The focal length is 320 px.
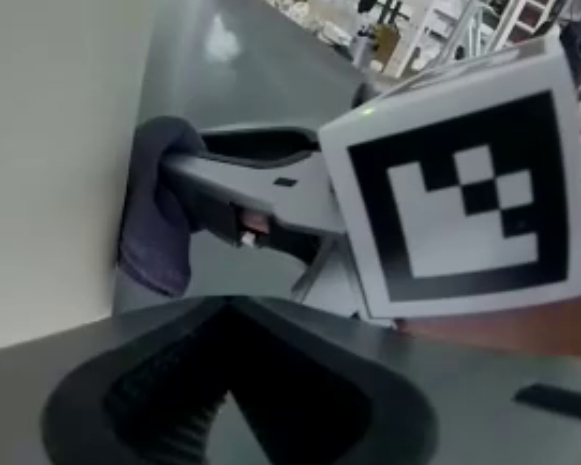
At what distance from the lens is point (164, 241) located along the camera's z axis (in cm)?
17.4

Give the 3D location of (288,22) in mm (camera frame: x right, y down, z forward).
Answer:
(21, -865, 1168)

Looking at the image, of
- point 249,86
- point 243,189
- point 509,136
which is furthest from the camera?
point 249,86

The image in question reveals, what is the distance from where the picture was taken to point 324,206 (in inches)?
4.78

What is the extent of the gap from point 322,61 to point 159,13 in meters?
0.555

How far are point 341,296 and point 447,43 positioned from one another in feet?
3.142

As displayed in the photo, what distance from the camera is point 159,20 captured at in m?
0.751

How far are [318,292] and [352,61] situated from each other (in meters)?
1.551

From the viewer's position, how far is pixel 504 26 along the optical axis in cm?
106.6

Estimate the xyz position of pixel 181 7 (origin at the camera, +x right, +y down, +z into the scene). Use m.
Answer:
(-0.364, -0.774, 0.893)

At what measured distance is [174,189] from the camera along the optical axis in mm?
172

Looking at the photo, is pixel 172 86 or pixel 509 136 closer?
pixel 509 136

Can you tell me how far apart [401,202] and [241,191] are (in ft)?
0.233

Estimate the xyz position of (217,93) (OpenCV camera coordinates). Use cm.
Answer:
(-14.1, -27.4, 59.0)

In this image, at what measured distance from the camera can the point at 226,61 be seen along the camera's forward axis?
709 millimetres

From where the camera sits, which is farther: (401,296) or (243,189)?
(243,189)

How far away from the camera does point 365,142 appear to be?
0.087 metres

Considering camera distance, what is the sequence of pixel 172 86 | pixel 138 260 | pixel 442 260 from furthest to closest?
1. pixel 172 86
2. pixel 138 260
3. pixel 442 260

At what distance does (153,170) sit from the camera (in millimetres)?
166

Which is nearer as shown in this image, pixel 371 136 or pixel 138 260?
pixel 371 136

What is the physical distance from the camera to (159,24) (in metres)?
0.732

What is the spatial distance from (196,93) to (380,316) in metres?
0.571
